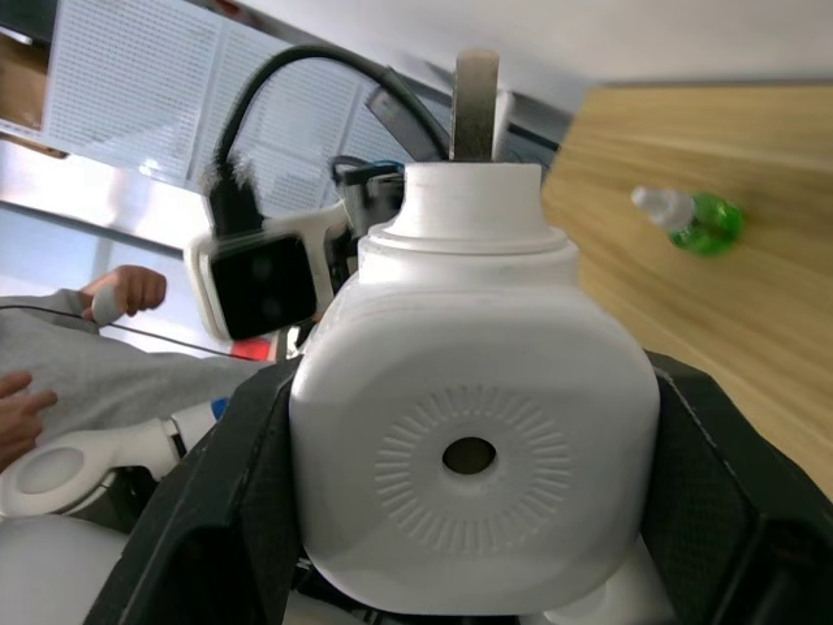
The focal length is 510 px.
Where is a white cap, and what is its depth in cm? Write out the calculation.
Location: (669, 208)
Edge pixels: (636, 206), (693, 213)
Apparent span = √((693 - 636)² + (213 - 206)²) = 57 px
Real span ≈ 3.8 cm
Distance from the camera = focal length · real span / apparent span = 510 · 3.8 / 57 = 34.0 cm
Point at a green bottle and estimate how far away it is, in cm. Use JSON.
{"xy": [700, 222], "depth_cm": 35.9}
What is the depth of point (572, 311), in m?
0.073
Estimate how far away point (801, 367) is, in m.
0.320
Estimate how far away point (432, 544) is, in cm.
8.2
